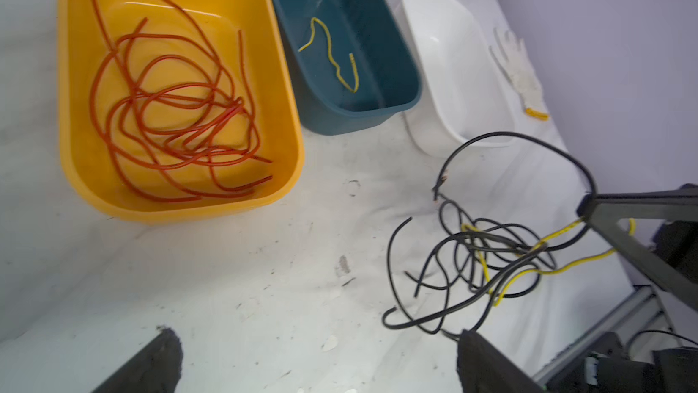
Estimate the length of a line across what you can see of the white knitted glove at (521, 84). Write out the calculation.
Actual size ≈ 19.5 cm
Endpoints: (502, 36), (536, 118)
Apparent size = √((536 − 502)² + (118 − 36)²) = 89 px
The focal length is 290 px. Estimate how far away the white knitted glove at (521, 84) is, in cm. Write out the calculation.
Depth = focal length × actual size ÷ apparent size = 290 × 19.5 ÷ 89 = 63.5 cm
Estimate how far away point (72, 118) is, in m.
0.18
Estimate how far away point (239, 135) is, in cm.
29.4
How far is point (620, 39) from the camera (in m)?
0.57
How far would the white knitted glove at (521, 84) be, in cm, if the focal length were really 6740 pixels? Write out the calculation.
Depth = focal length × actual size ÷ apparent size = 6740 × 19.5 ÷ 89 = 1476.7 cm
